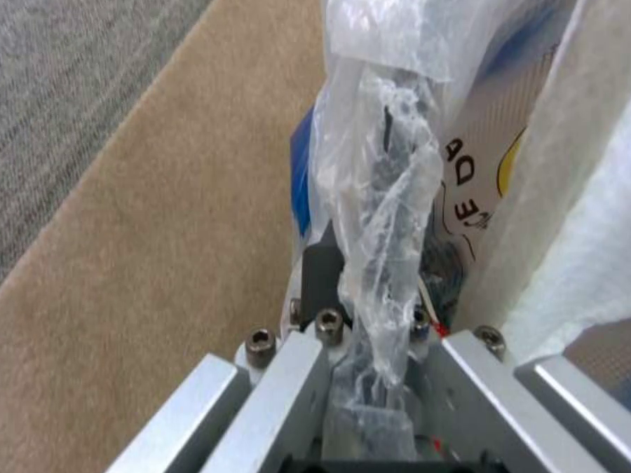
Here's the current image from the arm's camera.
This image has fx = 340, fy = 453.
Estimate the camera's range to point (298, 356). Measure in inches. 3 in.
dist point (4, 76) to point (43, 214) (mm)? 135 mm.
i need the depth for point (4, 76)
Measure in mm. 380 mm.
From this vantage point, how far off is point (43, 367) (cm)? 31 cm.
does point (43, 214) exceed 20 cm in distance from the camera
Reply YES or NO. YES.
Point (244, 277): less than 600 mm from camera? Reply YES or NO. YES.
